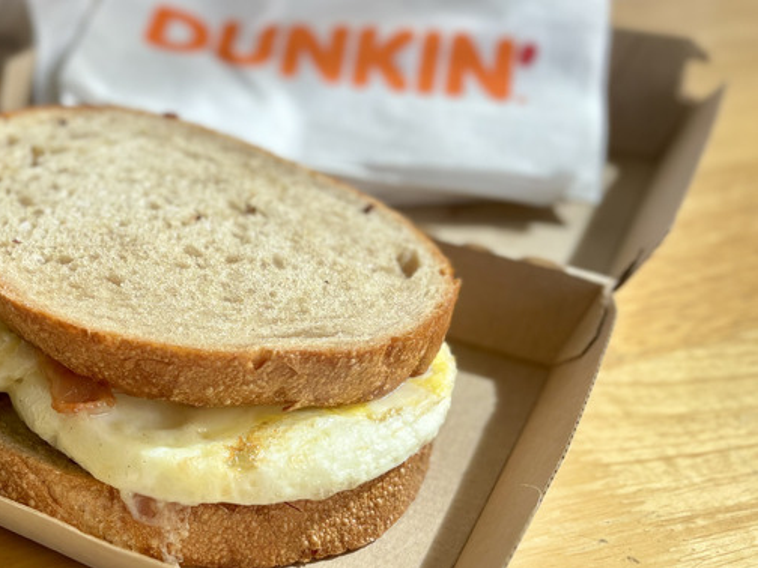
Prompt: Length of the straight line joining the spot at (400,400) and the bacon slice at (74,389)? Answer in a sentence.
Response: The segment joining the spot at (400,400) and the bacon slice at (74,389) has a length of 7.3 cm.

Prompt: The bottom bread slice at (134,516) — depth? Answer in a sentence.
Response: From the lens, the bottom bread slice at (134,516) is about 33.8 cm away.

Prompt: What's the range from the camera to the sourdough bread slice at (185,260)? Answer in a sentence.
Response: The estimated depth of the sourdough bread slice at (185,260) from the camera is 36.8 cm.

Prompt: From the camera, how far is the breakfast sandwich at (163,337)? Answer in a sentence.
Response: Along the camera's viewing axis, the breakfast sandwich at (163,337) is 33.6 cm out.

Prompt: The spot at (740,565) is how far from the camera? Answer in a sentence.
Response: The distance from the camera to the spot at (740,565) is 34.8 cm.

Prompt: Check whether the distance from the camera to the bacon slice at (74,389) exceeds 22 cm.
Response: Yes

